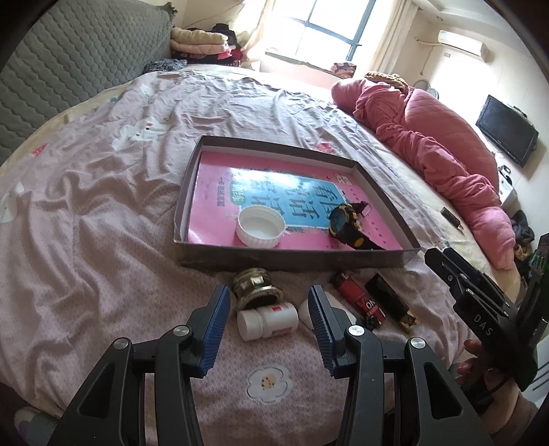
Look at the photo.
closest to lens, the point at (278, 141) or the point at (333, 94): The point at (278, 141)
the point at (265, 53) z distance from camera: 78.7 inches
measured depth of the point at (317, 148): 18.4 inches
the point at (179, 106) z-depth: 17.0 inches
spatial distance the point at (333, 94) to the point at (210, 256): 47.7 inches
